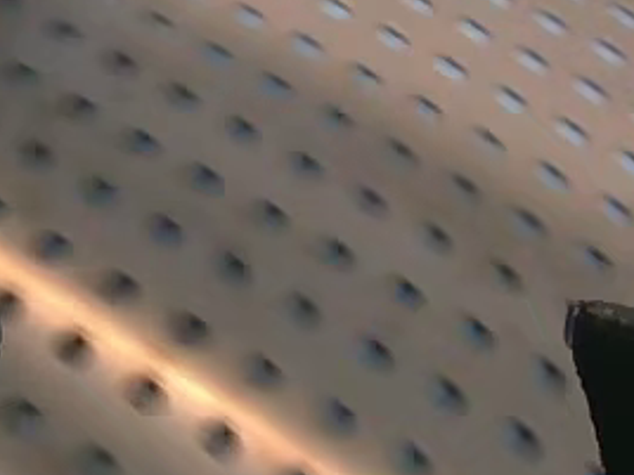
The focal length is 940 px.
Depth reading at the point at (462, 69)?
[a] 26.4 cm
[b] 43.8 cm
[a] 26.4 cm
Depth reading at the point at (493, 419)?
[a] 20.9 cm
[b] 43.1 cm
[a] 20.9 cm
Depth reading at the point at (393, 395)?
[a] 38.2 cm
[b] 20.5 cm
[b] 20.5 cm
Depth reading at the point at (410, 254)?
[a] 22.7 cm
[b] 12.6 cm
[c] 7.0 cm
[a] 22.7 cm
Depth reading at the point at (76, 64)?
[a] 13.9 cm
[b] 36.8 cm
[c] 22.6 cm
[c] 22.6 cm
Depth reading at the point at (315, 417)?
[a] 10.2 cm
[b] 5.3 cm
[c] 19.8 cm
[c] 19.8 cm
